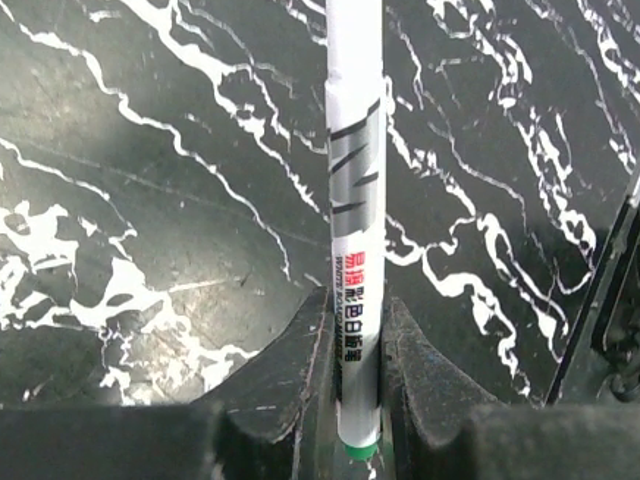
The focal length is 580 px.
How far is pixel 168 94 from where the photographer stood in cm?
23.8

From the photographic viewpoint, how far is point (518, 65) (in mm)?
368

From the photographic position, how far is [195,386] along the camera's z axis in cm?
23.1

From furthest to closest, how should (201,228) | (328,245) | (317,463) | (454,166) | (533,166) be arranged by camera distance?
(533,166) → (454,166) → (328,245) → (201,228) → (317,463)

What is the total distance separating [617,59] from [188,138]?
36.8 cm

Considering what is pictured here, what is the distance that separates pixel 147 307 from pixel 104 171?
5.4 cm

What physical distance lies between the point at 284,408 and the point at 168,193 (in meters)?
0.17

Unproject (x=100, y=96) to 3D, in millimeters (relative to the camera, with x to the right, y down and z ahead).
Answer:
(-82, -54, 223)

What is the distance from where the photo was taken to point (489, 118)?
0.35m

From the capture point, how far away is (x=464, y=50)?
0.34 m

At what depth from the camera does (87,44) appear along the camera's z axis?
0.22 m

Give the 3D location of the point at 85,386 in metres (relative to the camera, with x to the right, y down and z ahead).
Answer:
(-0.082, 0.052, 0.210)

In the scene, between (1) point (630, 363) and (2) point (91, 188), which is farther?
(1) point (630, 363)

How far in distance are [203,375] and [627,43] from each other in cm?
43.1

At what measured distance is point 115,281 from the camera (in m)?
0.22

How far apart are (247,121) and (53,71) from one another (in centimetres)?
7.7

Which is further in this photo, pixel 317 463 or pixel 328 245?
pixel 328 245

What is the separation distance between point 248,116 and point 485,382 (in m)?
0.19

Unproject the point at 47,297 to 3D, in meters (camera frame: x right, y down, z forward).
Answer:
(-0.094, 0.020, 0.207)

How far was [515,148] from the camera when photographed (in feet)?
1.17

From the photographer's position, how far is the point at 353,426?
0.422 feet

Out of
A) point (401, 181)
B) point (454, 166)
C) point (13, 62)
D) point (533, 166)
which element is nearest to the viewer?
point (13, 62)

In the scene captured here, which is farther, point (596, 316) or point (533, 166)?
point (596, 316)
